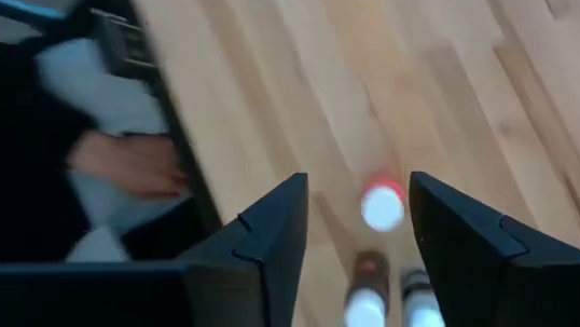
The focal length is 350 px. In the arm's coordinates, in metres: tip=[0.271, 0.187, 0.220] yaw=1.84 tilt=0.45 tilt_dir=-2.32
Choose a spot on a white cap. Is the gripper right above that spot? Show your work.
White cap: pixel (382, 203)
Going straight down, the gripper lands at: (403, 155)
Offset right in the picture ~ -0.010 m
Offset up in the picture ~ -0.028 m
Picture right, in the arm's axes = (cos(yaw), sin(yaw)) = (cos(1.84), sin(1.84)) = (-0.266, 0.964)
Picture up, in the arm's axes = (-sin(yaw), cos(yaw)) = (-0.964, -0.266)
Move = offset right * picture right + offset up * picture up = -0.010 * (-0.266, 0.964) + (-0.028) * (-0.964, -0.266) = (0.030, -0.002) m
New position = tip + move = (0.271, 0.187) + (0.030, -0.002) = (0.301, 0.185) m
Distance to move = sqrt(0.030**2 + (-0.002)**2) = 0.030 m
Lined up (within 0.02 m)? 0.030 >= 0.02, so no
